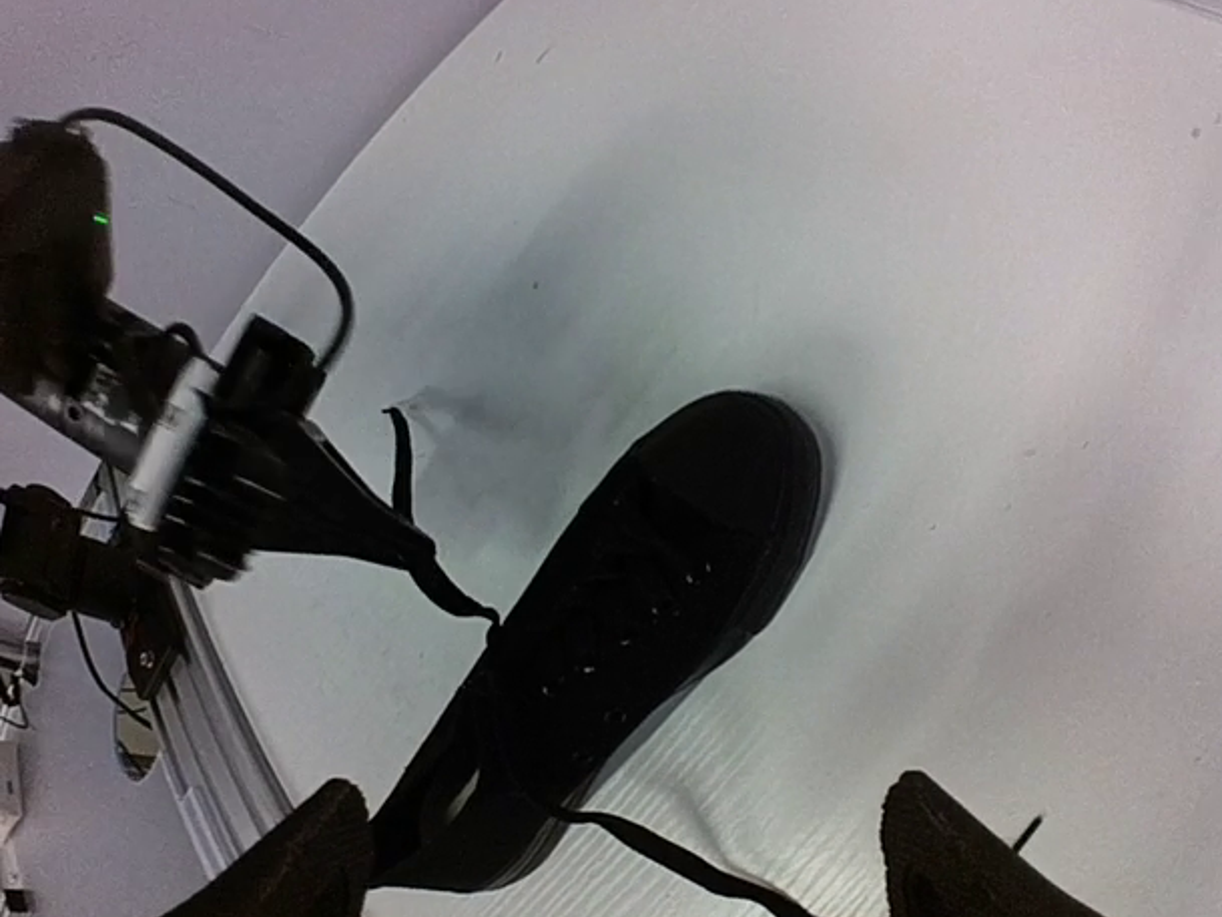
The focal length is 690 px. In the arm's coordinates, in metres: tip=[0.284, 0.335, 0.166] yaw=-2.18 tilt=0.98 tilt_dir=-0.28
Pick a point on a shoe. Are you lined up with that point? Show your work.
Shoe: pixel (679, 556)
Going straight down, the gripper lands at: (832, 777)
Gap right in the picture ≈ -0.040 m
Gap up in the picture ≈ 0.080 m
Picture right, in the arm's axes = (cos(yaw), sin(yaw)) = (cos(-2.18), sin(-2.18)) = (-0.572, -0.820)
Picture up, in the arm's axes = (-sin(yaw), cos(yaw)) = (0.820, -0.572)
Move = gap right * picture right + gap up * picture up = -0.040 * (-0.572, -0.820) + 0.080 * (0.820, -0.572) = (0.088, -0.013) m
Target = tip + move = (0.284, 0.335) + (0.088, -0.013) = (0.372, 0.322) m
Distance to move = sqrt(0.088^2 + (-0.013)^2) = 0.089 m
Lined up (within 0.02 m)? 0.089 >= 0.02, so no
